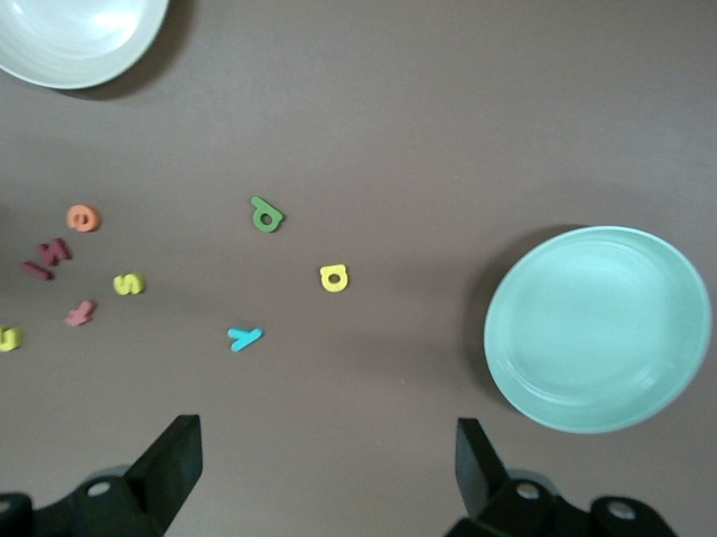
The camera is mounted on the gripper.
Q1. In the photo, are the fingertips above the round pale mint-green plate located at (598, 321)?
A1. no

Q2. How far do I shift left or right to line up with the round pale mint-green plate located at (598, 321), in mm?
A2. right 238

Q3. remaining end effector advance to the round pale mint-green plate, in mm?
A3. 241

